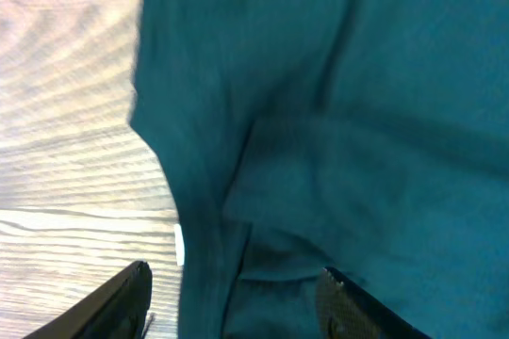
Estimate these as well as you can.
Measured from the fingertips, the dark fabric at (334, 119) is ten centimetres away.
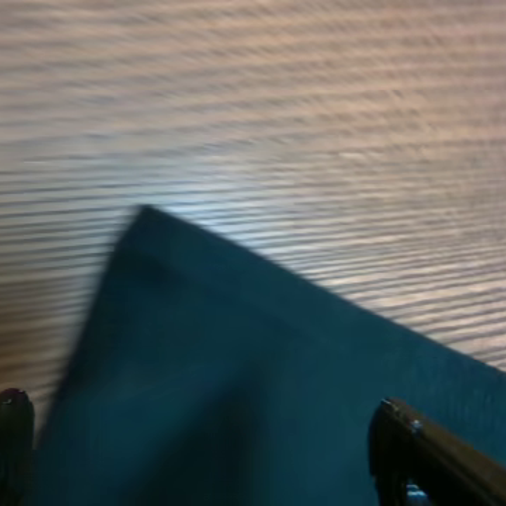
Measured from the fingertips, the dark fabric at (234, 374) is five centimetres away.
